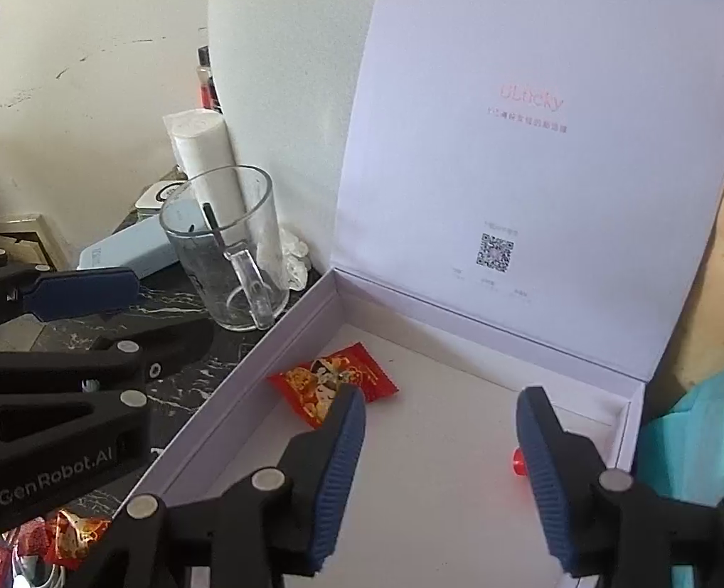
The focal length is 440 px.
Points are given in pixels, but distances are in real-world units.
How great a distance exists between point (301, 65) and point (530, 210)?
18.8cm

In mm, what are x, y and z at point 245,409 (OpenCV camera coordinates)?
(-77, 73, 269)

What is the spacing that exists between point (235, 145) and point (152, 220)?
155 mm

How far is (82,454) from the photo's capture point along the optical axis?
0.08 metres

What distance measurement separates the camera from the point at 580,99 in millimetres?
189

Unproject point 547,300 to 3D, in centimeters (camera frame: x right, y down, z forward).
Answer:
(10.4, 0.4, 23.2)

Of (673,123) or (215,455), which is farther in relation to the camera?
(215,455)

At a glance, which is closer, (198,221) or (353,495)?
(353,495)

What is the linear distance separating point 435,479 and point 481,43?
0.843 ft

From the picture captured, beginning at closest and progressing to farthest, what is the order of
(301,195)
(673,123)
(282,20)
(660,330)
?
(673,123)
(660,330)
(282,20)
(301,195)

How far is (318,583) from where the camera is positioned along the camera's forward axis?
210mm

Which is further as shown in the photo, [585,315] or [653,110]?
[585,315]

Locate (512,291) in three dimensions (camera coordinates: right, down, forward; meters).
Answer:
(0.086, -0.001, 0.242)

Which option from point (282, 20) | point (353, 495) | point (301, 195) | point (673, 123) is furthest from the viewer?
point (301, 195)

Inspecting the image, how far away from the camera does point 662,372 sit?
220mm

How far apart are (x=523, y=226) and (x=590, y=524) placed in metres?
0.19

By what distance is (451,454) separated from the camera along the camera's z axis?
257 mm

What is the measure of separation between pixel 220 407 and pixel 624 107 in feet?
0.92

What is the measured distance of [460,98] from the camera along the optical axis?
225 millimetres

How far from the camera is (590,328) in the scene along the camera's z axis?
0.728 feet

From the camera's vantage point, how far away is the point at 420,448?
0.26 metres

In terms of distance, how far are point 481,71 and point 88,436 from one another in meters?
0.24

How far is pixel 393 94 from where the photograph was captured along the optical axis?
246mm
